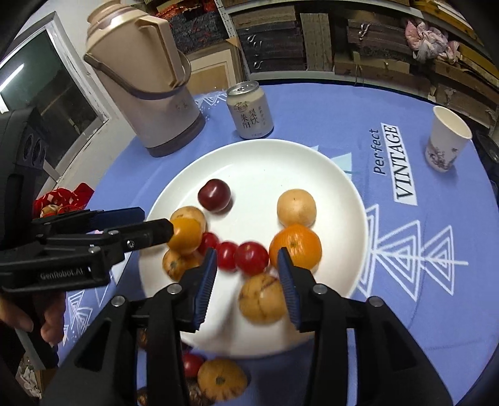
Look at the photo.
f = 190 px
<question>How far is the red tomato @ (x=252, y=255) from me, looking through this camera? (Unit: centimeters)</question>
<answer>Approx. 15.7 centimeters.</answer>
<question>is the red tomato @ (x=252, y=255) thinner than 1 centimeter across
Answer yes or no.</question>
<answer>No.</answer>
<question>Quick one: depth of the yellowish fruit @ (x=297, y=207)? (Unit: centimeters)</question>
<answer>Approx. 18.0 centimeters.</answer>
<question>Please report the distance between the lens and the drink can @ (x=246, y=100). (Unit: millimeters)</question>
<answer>Approx. 254 millimeters.</answer>
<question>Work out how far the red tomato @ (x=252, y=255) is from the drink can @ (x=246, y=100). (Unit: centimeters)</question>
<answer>Approx. 22.0 centimeters.</answer>
